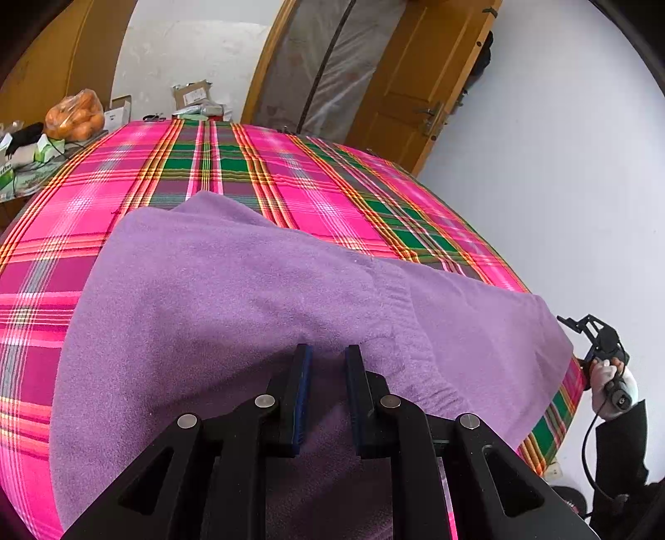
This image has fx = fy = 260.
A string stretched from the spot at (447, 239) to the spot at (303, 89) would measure 177.0 centimetres.
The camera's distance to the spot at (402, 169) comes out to 65.4 centimetres.
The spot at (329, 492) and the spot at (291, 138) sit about 60.9 centimetres from each other.
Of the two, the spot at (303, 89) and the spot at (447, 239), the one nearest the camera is the spot at (447, 239).
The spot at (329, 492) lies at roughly 8.3 centimetres from the camera.
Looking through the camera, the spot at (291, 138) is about 51.2 centimetres away.
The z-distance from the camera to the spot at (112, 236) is 11.6 centimetres.
